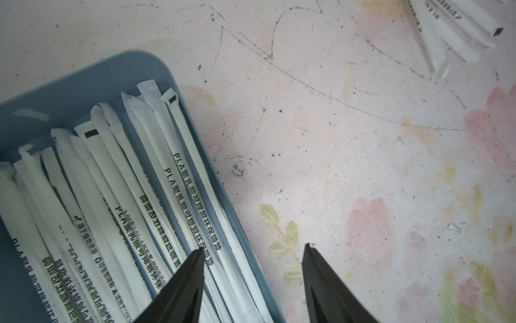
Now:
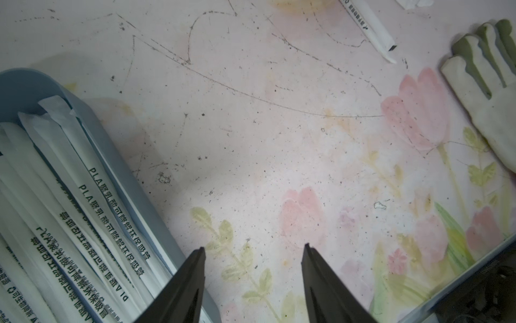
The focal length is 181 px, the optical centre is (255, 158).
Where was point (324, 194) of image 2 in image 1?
[395, 207]
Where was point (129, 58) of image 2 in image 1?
[216, 49]
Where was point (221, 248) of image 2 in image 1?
[285, 249]
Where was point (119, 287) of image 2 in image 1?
hidden
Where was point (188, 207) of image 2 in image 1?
[258, 203]
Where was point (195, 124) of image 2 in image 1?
[272, 120]
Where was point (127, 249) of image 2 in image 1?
[201, 238]
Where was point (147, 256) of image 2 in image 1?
[219, 247]
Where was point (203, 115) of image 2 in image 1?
[280, 111]
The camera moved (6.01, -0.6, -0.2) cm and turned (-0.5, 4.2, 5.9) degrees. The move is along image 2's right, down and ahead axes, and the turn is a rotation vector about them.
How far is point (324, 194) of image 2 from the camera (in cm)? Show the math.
In image 1: (395, 207)
Lens distortion: small
With the camera's turn undone = (395, 207) rotated by (0.5, -4.2, -5.9) degrees = (379, 190)
Parallax in x = 379 - 324 = 55 px
Pixels from centre = 379 - 255 = 124 px
Depth = (focal length * move right - pixels from centre * move ahead) / parallax = (181 * 6.01 - 124 * (-0.2)) / 55 = (1087.81 - (-24.8)) / 55 = 1112.61 / 55 = 20.2 cm
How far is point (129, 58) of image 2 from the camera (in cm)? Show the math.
In image 1: (216, 49)
Lens distortion: small, but non-square pixels can throw off triangulation
Depth by eye: about 17.3 cm
